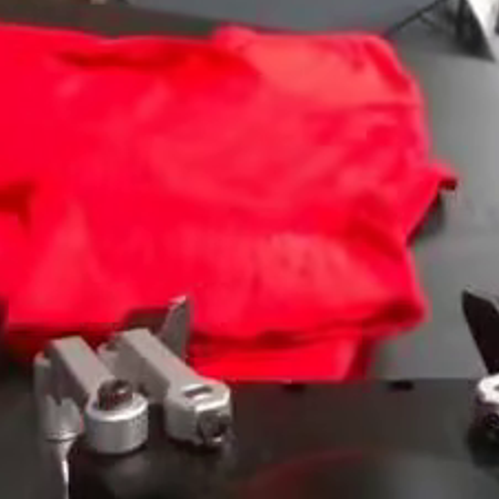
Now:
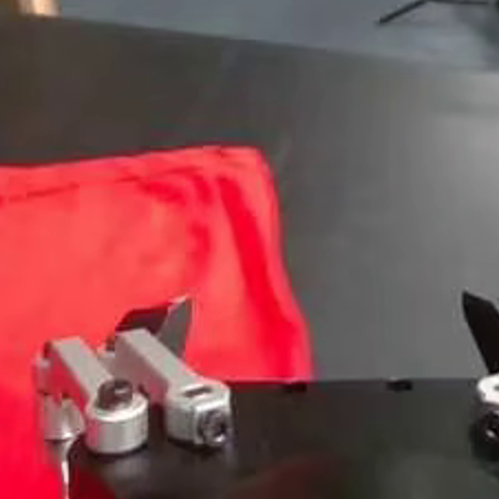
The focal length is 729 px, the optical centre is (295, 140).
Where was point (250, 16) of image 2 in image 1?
hidden
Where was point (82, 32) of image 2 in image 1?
[183, 19]
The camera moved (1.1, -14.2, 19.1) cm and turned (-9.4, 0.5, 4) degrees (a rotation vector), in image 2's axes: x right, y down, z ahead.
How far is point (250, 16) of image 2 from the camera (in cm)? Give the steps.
Same point in image 1: hidden, so can't triangulate
Estimated depth ≈ 243.9 cm
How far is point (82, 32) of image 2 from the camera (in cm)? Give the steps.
Same point in image 1: (183, 19)
Lens distortion: small
With the camera's turn undone = (183, 19) rotated by (9.4, -0.5, -4) degrees = (159, -100)
Disparity in y = -100 - 32 = -132 px
Pixels from centre = -100 - 140 = -240 px
Depth = (focal length · move down - pixels from centre · move ahead) / disparity = (729 · (-14.2) - (-240) · 19.1) / (-132) = (-10351.8 - (-4584)) / (-132) = -5767.8 / (-132) = 43.7 cm
